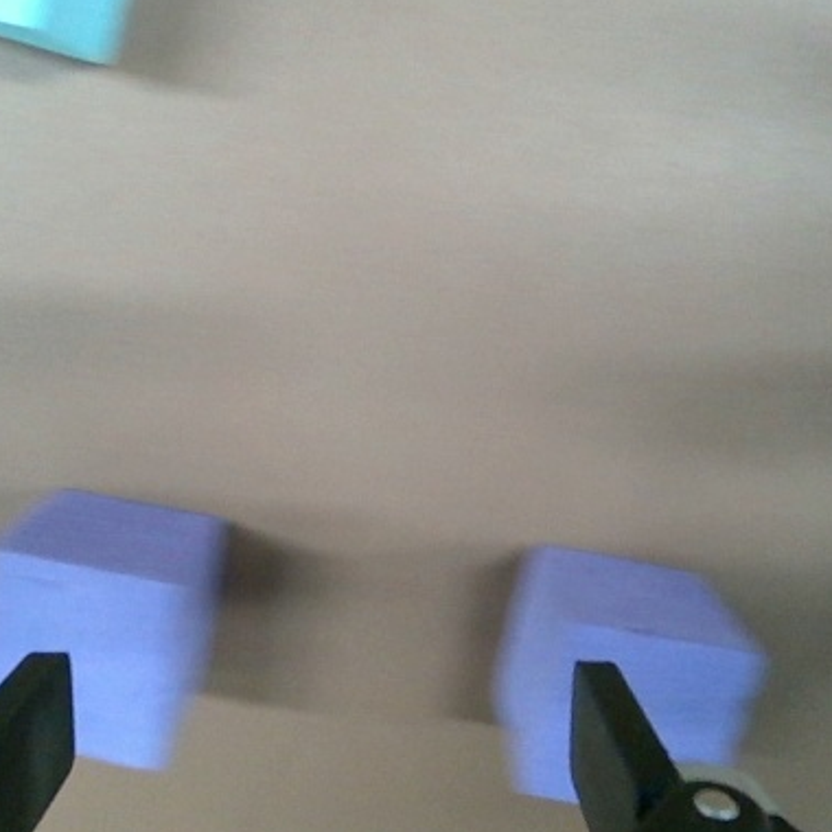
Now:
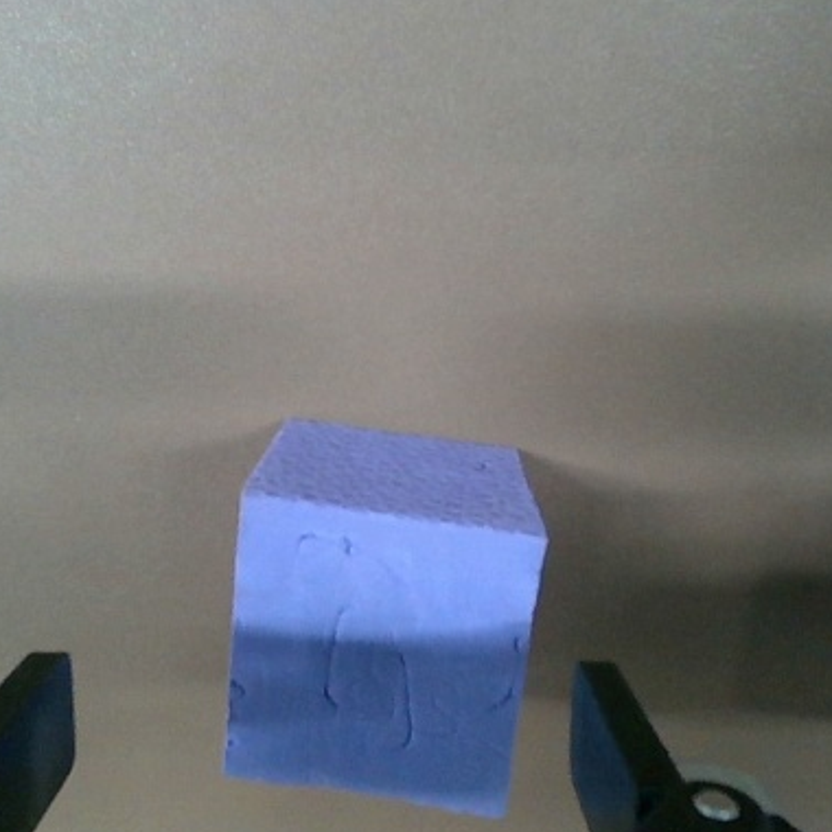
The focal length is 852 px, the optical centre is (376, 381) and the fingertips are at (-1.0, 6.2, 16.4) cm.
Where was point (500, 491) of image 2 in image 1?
[171, 551]
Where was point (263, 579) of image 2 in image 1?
[7, 604]
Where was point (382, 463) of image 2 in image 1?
[101, 526]
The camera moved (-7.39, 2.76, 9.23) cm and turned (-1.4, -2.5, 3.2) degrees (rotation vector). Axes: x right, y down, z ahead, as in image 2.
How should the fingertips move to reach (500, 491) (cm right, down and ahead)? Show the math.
Same point in image 1: (171, 551)
Lens distortion: small
Without the rotation = (171, 551) rotated by (1.4, 2.5, -3.2) degrees = (220, 538)
Disparity in x = 220 - 500 = -280 px
Pixels from centre = 220 - 376 = -156 px
Depth = (focal length * move right - pixels from centre * move ahead) / disparity = (852 * (-7.39) - (-156) * 9.23) / (-280) = (-6296.28 - (-1439.88)) / (-280) = -4856.4 / (-280) = 17.3 cm
Right of the camera = (x - centre x) * depth / focal length = (500 - 376) * 17.3 / 852 = 2.5 cm
Down from the camera = (y - centre y) * depth / focal length = (491 - 381) * 17.3 / 852 = 2.2 cm
Offset = (right, down, depth) - fingertips = (2.5, 2.2, 17.3) - (-1.0, 6.2, 16.4) = (3.5, -4.0, 0.9) cm
Between the fingers? no
